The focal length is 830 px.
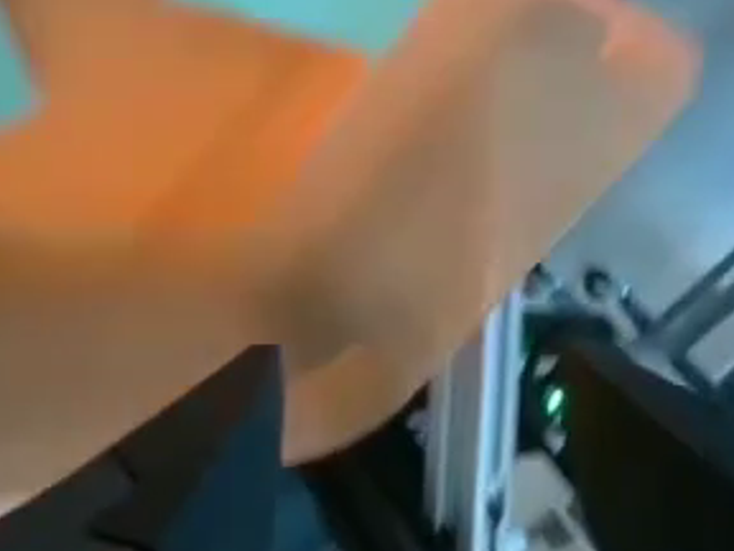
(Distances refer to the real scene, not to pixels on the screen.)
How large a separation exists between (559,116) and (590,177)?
1.4cm

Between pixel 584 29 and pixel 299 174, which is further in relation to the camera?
pixel 299 174

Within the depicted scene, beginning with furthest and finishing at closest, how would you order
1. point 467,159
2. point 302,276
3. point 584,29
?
point 302,276, point 467,159, point 584,29

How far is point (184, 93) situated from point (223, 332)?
5.7 cm

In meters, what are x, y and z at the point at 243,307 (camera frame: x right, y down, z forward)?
(-0.031, 0.008, 0.206)

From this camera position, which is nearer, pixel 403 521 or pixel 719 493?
pixel 719 493

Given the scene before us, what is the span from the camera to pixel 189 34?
0.170 metres

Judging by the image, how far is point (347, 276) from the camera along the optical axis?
20.6 centimetres

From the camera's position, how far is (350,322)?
20.7cm

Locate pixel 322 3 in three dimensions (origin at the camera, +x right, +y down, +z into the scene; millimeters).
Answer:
(-9, -55, 165)

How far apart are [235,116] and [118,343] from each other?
60mm

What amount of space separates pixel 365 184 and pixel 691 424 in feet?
0.431

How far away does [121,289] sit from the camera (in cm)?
18.8

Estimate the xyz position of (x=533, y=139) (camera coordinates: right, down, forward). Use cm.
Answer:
(3.6, -3.0, 17.9)

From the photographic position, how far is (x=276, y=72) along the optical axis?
0.194 m

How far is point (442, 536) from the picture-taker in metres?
0.231

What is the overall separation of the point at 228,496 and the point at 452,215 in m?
0.125

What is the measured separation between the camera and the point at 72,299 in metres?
0.180

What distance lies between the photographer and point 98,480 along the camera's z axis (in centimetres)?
6.9

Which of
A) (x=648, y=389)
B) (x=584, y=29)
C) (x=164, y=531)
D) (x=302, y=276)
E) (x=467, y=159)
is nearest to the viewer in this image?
(x=164, y=531)

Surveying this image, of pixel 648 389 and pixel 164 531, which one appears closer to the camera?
pixel 164 531

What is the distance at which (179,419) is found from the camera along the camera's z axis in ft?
0.269

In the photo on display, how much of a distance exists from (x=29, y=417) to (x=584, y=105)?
126 millimetres
